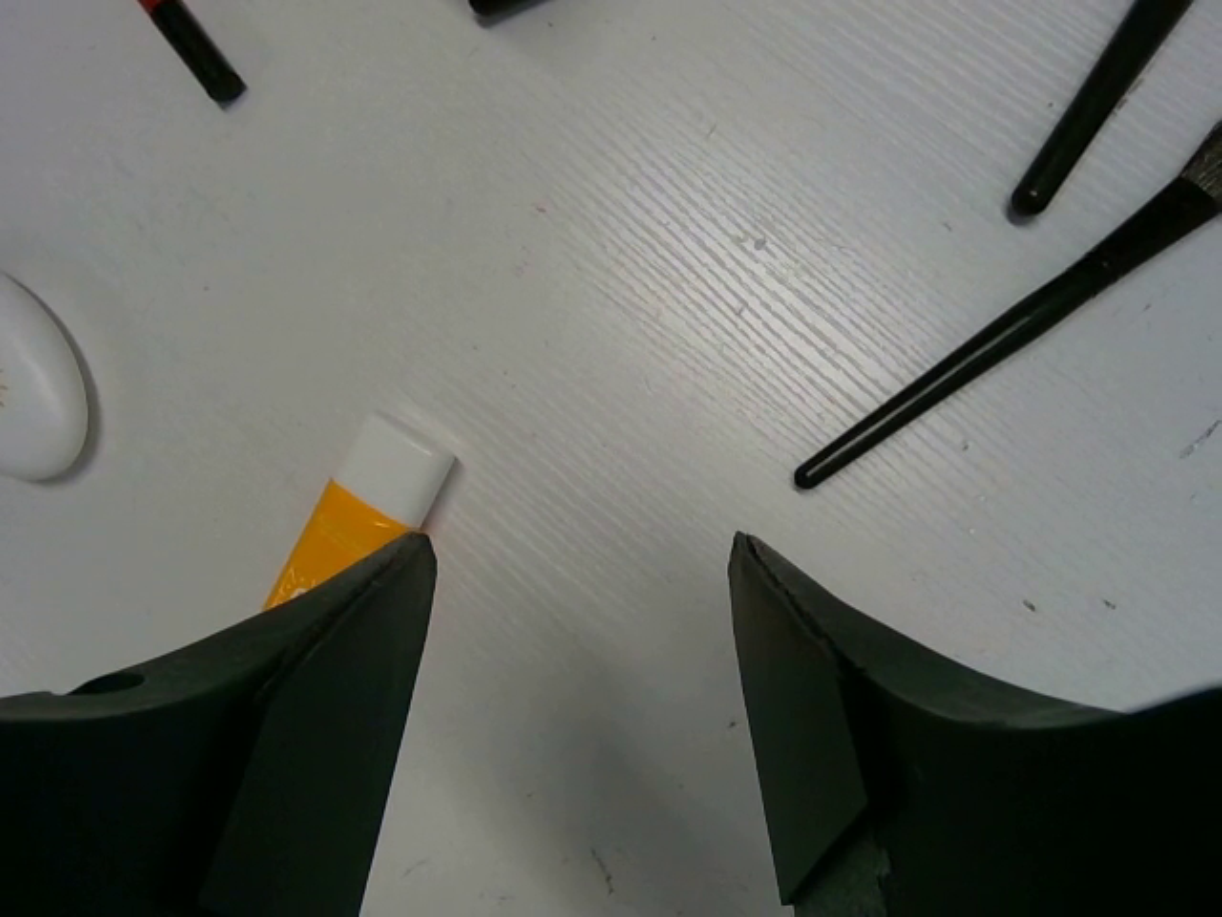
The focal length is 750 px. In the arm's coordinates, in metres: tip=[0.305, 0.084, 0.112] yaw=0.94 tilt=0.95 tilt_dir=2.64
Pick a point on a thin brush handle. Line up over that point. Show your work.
Thin brush handle: at (1180, 209)
Spot straight below the gripper: (645, 535)
Offset right in the picture ~ 0.156 m
Offset up in the picture ~ 0.095 m
Picture right, in the arm's axes = (cos(yaw), sin(yaw)) = (cos(0.94), sin(0.94)) = (0.590, 0.808)
Picture up, in the arm's axes = (-sin(yaw), cos(yaw)) = (-0.808, 0.590)
Move = offset right * picture right + offset up * picture up = 0.156 * (0.590, 0.808) + 0.095 * (-0.808, 0.590) = (0.015, 0.182) m
Target = tip + move = (0.305, 0.084) + (0.015, 0.182) = (0.320, 0.266) m
Distance to move = sqrt(0.015**2 + 0.182**2) = 0.183 m
Lined up to begin with (within 0.02 m)? 0.183 >= 0.02, so no
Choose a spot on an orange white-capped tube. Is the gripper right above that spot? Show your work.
Orange white-capped tube: at (384, 488)
Spot straight below the gripper: (645, 535)
Offset right in the picture ~ -0.084 m
Offset up in the picture ~ 0.015 m
Picture right, in the arm's axes = (cos(yaw), sin(yaw)) = (cos(0.94), sin(0.94)) = (0.590, 0.808)
Picture up, in the arm's axes = (-sin(yaw), cos(yaw)) = (-0.808, 0.590)
Move = offset right * picture right + offset up * picture up = -0.084 * (0.590, 0.808) + 0.015 * (-0.808, 0.590) = (-0.062, -0.059) m
Target = tip + move = (0.305, 0.084) + (-0.062, -0.059) = (0.243, 0.025) m
Distance to move = sqrt((-0.062)**2 + (-0.059)**2) = 0.086 m
Lined up (within 0.02 m)? 0.086 >= 0.02, so no
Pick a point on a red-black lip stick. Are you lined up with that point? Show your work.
Red-black lip stick: at (184, 33)
Spot straight below the gripper: (645, 535)
Offset right in the picture ~ -0.170 m
Offset up in the picture ~ 0.182 m
Picture right, in the arm's axes = (cos(yaw), sin(yaw)) = (cos(0.94), sin(0.94)) = (0.590, 0.808)
Picture up, in the arm's axes = (-sin(yaw), cos(yaw)) = (-0.808, 0.590)
Move = offset right * picture right + offset up * picture up = -0.170 * (0.590, 0.808) + 0.182 * (-0.808, 0.590) = (-0.247, -0.030) m
Target = tip + move = (0.305, 0.084) + (-0.247, -0.030) = (0.058, 0.054) m
Distance to move = sqrt((-0.247)**2 + (-0.030)**2) = 0.249 m
Lined up (within 0.02 m)? 0.249 >= 0.02, so no
